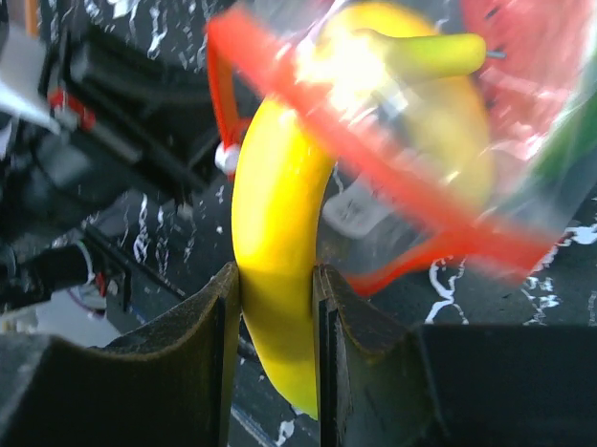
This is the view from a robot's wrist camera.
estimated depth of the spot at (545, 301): 20 centimetres
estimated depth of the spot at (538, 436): 3 centimetres
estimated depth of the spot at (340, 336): 8 centimetres
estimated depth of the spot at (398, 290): 25 centimetres
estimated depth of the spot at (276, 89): 12 centimetres
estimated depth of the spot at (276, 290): 13 centimetres
